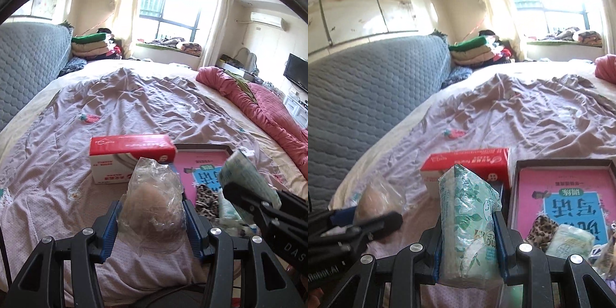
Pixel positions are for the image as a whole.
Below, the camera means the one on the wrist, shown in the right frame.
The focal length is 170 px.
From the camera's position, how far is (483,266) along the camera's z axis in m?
0.069

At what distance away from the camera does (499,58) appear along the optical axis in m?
1.682

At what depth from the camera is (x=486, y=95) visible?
69.1 centimetres

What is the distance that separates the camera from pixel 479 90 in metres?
0.735

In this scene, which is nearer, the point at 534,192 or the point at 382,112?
the point at 534,192

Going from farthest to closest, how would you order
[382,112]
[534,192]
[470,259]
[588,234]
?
1. [382,112]
2. [534,192]
3. [588,234]
4. [470,259]

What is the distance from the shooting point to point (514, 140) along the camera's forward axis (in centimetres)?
46.4

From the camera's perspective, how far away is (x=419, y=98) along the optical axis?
1130mm

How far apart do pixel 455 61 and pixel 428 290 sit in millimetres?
2022

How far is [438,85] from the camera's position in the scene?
1.356m

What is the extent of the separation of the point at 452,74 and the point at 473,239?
5.402 feet

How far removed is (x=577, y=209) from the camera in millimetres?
233

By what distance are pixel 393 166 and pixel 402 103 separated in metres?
0.599

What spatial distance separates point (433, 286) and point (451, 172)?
0.695 feet

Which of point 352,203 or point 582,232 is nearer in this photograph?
point 582,232

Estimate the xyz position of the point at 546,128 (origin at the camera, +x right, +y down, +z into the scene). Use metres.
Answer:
(0.248, -0.080, 0.453)

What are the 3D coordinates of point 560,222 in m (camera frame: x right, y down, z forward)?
(0.162, 0.111, 0.227)

